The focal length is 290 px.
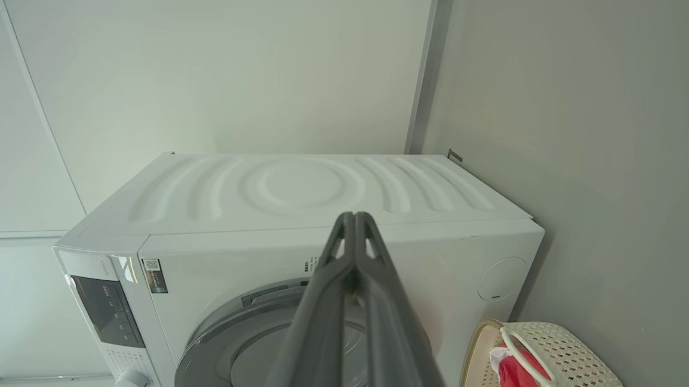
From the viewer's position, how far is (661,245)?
372mm

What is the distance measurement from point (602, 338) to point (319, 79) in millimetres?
900

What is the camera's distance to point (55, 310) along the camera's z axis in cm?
96.7

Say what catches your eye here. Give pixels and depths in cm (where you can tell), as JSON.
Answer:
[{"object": "basket", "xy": [583, 356]}, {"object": "washing machine", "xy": [320, 243]}, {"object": "red clothes", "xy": [514, 386], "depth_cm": 45.2}]

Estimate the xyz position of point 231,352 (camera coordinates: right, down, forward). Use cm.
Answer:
(-21.1, 29.5, 51.5)

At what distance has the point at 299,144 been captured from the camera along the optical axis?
0.992 metres

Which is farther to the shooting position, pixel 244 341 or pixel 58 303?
pixel 58 303

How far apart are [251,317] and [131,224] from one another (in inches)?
11.01

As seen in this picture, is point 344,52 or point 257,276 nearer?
point 257,276

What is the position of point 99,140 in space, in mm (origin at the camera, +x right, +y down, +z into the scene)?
(-742, -161, 878)

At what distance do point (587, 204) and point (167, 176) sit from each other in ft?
2.822

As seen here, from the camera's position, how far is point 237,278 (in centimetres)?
46.8

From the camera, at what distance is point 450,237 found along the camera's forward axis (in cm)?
48.4

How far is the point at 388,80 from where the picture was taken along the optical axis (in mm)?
946

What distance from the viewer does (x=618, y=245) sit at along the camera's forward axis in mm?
430

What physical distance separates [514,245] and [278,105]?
2.483 ft

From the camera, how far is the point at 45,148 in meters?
0.828

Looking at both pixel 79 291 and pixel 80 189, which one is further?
pixel 80 189
